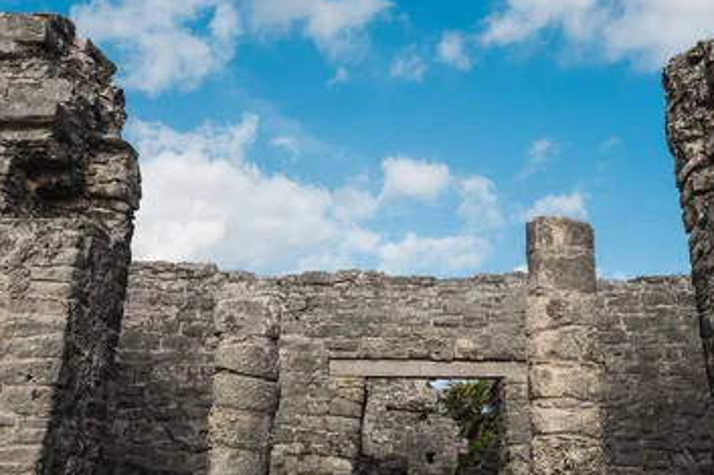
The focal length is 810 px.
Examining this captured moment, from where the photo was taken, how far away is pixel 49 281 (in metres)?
5.70

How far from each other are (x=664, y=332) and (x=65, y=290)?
7832mm

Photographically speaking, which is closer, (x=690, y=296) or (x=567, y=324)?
(x=567, y=324)

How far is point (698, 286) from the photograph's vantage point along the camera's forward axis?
5.88 meters

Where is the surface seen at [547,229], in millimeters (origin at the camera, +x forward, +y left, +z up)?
(6413, -1534, 64)

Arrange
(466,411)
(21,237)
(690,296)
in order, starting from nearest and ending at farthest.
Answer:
1. (21,237)
2. (690,296)
3. (466,411)

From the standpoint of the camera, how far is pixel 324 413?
10541 millimetres

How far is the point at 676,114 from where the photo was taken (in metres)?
6.21

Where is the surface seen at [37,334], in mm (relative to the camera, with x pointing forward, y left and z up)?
(5535, 2132, -653)

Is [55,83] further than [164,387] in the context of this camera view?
No

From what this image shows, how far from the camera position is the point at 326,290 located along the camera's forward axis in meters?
11.1

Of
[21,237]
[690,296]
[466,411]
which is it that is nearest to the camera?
[21,237]

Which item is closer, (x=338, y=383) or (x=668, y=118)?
(x=668, y=118)

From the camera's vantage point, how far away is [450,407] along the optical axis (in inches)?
613

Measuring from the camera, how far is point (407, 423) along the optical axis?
49.5ft

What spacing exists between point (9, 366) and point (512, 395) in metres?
6.67

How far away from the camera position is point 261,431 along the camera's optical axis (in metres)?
6.32

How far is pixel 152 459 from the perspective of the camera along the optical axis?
34.3 feet

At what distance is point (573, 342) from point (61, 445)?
3.72 metres

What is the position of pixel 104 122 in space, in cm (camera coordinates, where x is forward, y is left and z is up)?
(661, 201, 92)

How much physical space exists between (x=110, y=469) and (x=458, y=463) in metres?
8.17

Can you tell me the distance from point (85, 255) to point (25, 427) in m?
1.23

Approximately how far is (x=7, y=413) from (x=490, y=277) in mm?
6889
